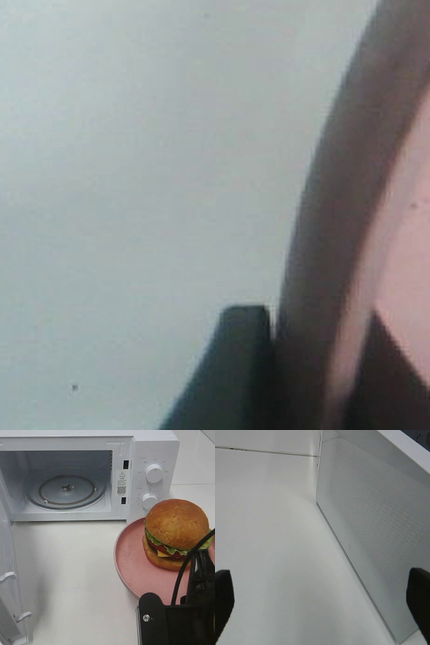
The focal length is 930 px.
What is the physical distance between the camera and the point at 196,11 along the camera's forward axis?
212 millimetres

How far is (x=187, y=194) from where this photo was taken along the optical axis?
0.234 meters

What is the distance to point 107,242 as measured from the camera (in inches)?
9.01

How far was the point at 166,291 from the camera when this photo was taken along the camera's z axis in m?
0.245

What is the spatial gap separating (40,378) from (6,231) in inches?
1.69

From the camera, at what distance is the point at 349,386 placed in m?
0.093

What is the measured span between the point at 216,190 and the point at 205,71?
33mm

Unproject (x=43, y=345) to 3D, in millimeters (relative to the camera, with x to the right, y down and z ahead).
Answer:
(-41, 31, 233)

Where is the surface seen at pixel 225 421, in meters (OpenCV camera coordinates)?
(0.001, 0.019, 0.089)

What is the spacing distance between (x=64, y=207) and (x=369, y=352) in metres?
0.134

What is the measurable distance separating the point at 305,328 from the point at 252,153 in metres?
0.145

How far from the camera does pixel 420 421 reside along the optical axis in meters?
0.089

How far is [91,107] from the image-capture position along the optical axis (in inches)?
8.28

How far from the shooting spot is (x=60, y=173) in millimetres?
214

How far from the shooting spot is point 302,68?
0.768 feet

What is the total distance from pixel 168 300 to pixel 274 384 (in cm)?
14.5

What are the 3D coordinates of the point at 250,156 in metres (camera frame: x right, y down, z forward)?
(0.009, -0.015, 0.239)
